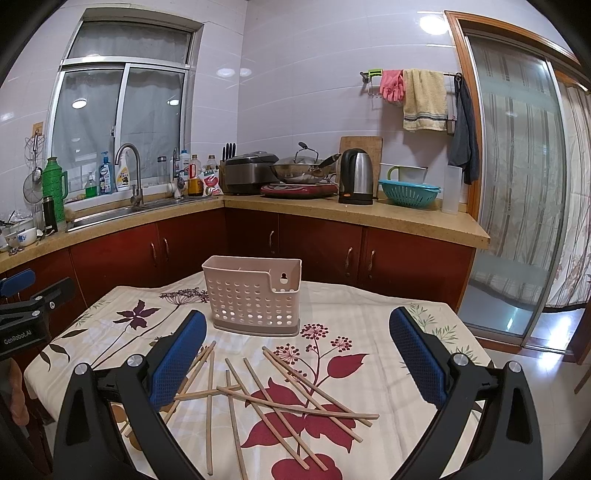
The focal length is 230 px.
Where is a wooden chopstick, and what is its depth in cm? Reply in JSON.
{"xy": [304, 380], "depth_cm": 32.5}
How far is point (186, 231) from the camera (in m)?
0.94
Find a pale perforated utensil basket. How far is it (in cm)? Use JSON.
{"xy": [253, 294], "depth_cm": 40.3}
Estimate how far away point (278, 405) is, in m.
0.27
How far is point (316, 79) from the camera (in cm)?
118.2
